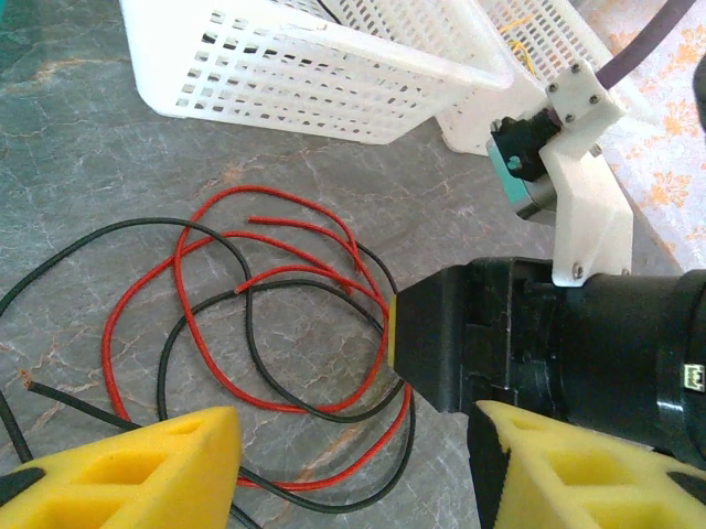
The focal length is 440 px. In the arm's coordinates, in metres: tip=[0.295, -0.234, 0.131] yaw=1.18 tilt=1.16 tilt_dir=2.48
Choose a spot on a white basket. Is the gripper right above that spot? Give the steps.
White basket: pixel (260, 63)
Spot straight below the gripper: (206, 498)
Offset right in the picture: about -0.028 m (measured parallel to the ground, though from here the point appears right of the landing spot)
Offset up in the picture: about 0.192 m
Picture right, in the arm's axes = (cos(yaw), sin(yaw)) = (cos(1.18), sin(1.18)) = (0.381, 0.925)
Picture up, in the arm's axes = (-sin(yaw), cos(yaw)) = (-0.925, 0.381)
Move = offset right * picture right + offset up * picture up = -0.028 * (0.381, 0.925) + 0.192 * (-0.925, 0.381) = (-0.188, 0.047) m
New position = tip + move = (0.295, -0.234) + (-0.188, 0.047) = (0.107, -0.187) m
Length of the move = sqrt((-0.188)^2 + 0.047^2) = 0.194 m
Lined up (within 0.02 m)? 0.194 >= 0.02, so no
